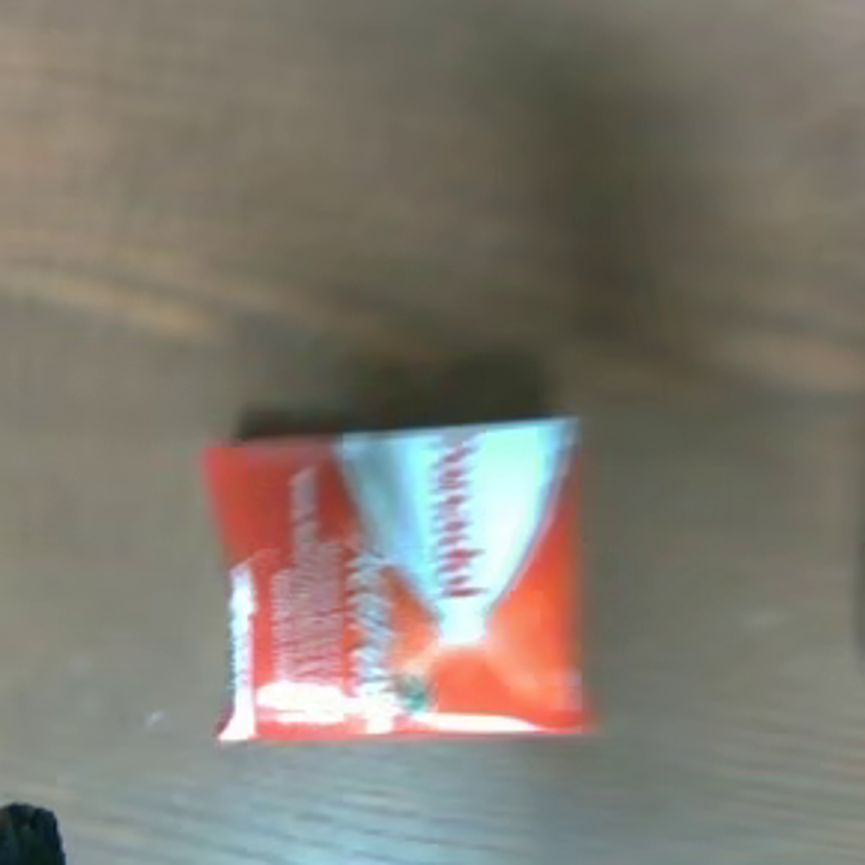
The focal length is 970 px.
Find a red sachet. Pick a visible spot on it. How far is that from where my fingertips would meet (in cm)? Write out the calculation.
Where the fingertips would meet: pixel (437, 851), depth ≈ 9.5 cm
Red sachet: pixel (398, 580), depth ≈ 21.5 cm
Ahead = object depth − fingertip depth = 21.5 − 9.5 = 12.0 cm
Right of the fingertips ≈ -1.0 cm
Down from the fingertips ≈ -1.8 cm
Distance = √(ahead² + right² + down²) = √(12.0² + (-1.0)² + (-1.8)²) = 12.2 cm
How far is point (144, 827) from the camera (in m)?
0.243
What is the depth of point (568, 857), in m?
0.240
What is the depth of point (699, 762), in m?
0.243
